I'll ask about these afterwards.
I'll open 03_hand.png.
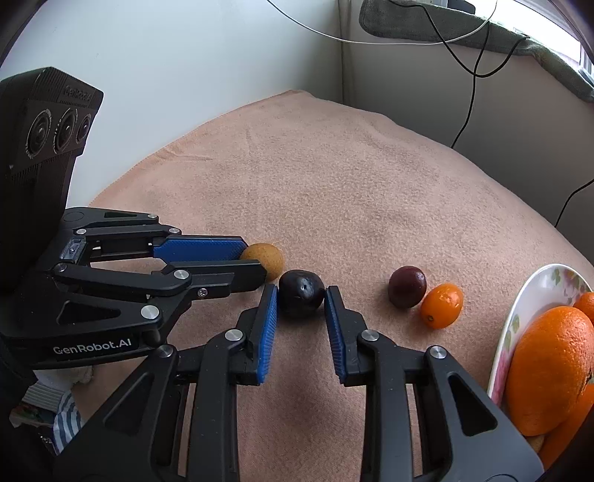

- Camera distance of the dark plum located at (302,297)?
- 11.1cm.
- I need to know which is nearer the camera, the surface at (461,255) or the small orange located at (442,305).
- The small orange located at (442,305).
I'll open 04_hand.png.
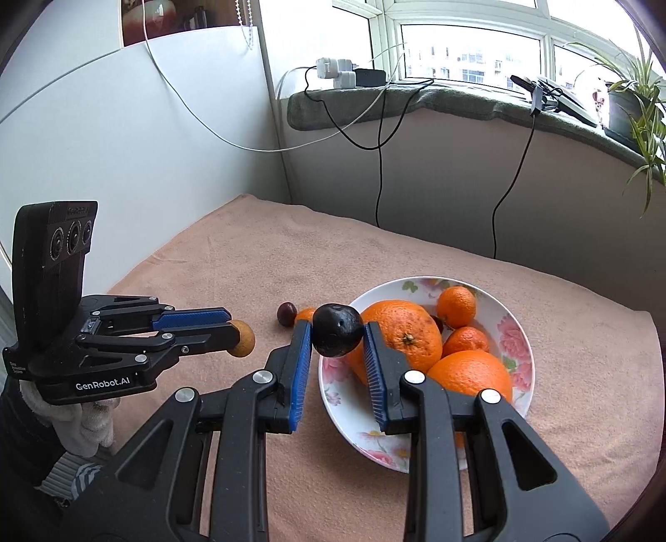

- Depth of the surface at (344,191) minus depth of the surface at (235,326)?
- 37.4cm.
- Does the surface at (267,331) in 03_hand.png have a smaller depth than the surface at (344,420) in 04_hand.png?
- Yes.
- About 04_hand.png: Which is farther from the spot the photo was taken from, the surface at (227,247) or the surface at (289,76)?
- The surface at (289,76).
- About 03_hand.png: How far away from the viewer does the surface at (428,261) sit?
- 13.3cm.
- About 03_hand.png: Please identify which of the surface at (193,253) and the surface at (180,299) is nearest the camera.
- The surface at (180,299).
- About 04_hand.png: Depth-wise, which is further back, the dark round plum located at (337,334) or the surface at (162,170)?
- The surface at (162,170).
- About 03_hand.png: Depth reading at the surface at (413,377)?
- 6.2cm.
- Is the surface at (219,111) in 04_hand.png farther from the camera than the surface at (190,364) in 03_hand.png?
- Yes.
